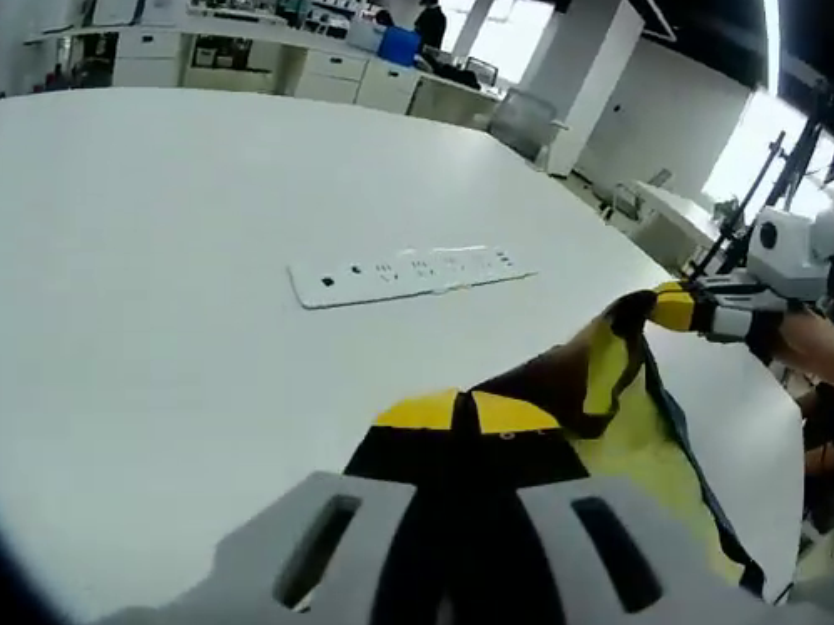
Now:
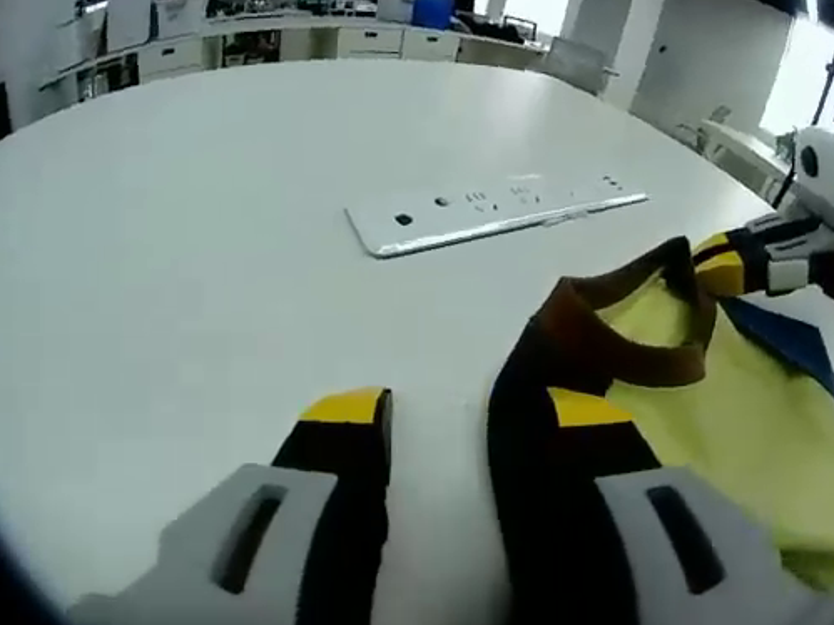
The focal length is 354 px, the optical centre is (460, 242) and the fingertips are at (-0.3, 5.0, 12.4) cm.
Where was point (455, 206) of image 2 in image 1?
[366, 274]
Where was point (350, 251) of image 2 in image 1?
[283, 300]
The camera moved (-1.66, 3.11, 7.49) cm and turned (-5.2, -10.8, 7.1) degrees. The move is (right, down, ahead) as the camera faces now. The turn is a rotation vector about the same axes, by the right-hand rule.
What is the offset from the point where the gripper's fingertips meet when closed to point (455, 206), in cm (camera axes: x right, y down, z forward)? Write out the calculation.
Same point in image 1: (366, 274)
Lens distortion: small
Without the rotation = (366, 274) rotated by (5.2, 10.8, -7.1) degrees = (437, 248)
Shift in y = 248 - 206 = 42 px
Pixels from centre = 248 - 242 = 6 px
Depth = (focal length * move down - pixels from centre * move ahead) / shift = (354 * 3.11 - 6 * 7.49) / 42 = (1100.94 - 44.94) / 42 = 1056 / 42 = 25.1 cm
Right of the camera = (x - centre x) * depth / focal length = (455 - 460) * 25.1 / 354 = -0.4 cm
Down from the camera = (y - centre y) * depth / focal length = (206 - 242) * 25.1 / 354 = -2.6 cm
Offset = (right, down, depth) - fingertips = (-0.4, -2.6, 25.1) - (-0.3, 5.0, 12.4) = (-0.1, -7.6, 12.7) cm
Would the fingertips close on that exact spot? no
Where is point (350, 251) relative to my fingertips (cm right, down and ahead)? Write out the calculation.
Same point in image 1: (283, 300)
Lens distortion: too large to triangulate
Estimated depth: about 19.7 cm
Right of the camera: about -6.4 cm
Down from the camera: about 0.5 cm
Offset = (right, down, depth) - fingertips = (-6.4, 0.5, 19.7) - (-0.3, 5.0, 12.4) = (-6.1, -4.5, 7.3) cm
Would the fingertips close on that exact spot? no
